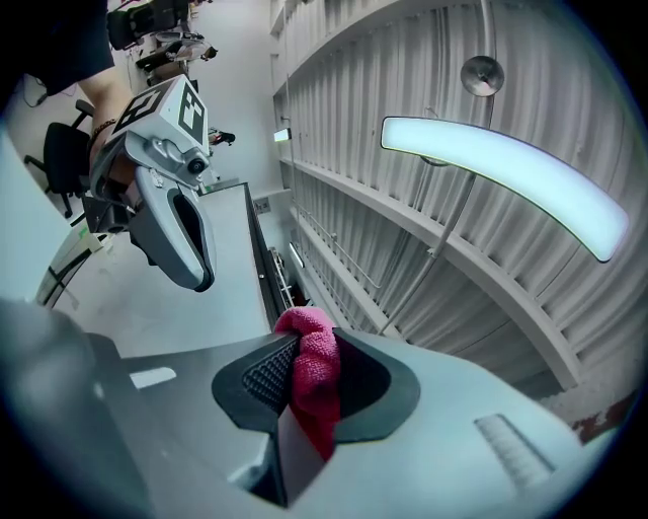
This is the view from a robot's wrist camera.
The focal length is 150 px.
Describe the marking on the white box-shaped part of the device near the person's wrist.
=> Black-and-white square fiducial markers
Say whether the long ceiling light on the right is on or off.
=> The ceiling light is on.
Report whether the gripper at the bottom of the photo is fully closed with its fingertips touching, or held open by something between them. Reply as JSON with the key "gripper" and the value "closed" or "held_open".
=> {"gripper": "held_open"}
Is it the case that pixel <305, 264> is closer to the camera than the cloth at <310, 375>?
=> No
